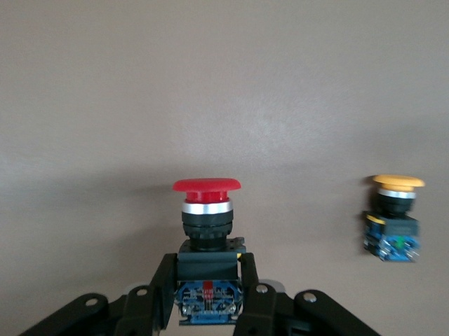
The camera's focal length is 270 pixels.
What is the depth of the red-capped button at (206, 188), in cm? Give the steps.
Real size ≈ 1.4 cm
Edges: (206, 179), (207, 203)
Size in the image = √((207 − 206)² + (203 − 179)²) = 24 px
Distance from the camera = focal length × real size ÷ size in the image = 270 × 1.4 ÷ 24 = 15.8 cm
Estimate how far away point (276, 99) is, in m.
0.256
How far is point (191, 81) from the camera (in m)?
0.249
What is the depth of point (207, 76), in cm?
25.0
